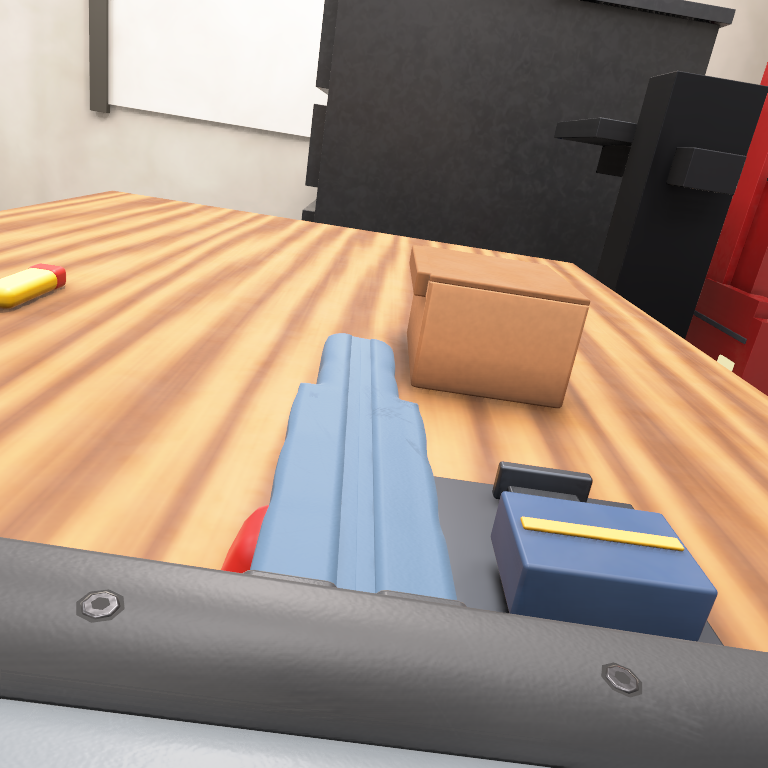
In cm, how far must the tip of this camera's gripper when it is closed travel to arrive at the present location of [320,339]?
41.6

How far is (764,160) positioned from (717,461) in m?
2.396

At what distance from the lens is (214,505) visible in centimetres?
33.1

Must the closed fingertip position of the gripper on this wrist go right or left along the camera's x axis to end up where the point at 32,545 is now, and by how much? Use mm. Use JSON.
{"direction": "left", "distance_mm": 31}

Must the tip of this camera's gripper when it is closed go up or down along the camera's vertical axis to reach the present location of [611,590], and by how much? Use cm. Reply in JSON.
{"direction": "down", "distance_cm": 8.2}

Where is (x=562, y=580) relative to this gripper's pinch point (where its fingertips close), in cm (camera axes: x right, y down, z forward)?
(7.7, 7.8, 3.4)

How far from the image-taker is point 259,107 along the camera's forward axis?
3.075 metres

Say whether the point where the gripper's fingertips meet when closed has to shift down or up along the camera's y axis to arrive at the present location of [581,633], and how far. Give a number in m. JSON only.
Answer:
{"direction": "down", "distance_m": 0.035}

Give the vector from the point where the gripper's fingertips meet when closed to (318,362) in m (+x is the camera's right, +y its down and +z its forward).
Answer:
(-0.047, -0.015, 0.350)

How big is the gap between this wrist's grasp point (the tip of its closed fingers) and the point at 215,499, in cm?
16.4

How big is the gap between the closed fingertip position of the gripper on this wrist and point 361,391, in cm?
4.5

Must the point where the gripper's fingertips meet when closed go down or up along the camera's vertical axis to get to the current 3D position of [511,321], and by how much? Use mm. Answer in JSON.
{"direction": "up", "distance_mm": 46}

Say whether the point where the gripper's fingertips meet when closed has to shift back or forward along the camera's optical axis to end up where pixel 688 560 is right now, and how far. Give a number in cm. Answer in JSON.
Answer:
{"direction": "forward", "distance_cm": 5.2}

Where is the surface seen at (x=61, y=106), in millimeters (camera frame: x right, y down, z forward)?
(-1559, -1342, 3102)

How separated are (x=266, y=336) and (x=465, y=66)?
1711mm

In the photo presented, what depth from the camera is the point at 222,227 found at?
3.721 ft

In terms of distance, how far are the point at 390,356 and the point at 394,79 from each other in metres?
2.040

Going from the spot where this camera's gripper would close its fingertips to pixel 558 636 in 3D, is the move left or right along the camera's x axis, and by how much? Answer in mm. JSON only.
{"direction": "right", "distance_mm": 31}

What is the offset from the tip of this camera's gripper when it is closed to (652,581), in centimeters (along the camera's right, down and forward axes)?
(11.1, 7.9, 3.5)

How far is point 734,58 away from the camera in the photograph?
9.828ft
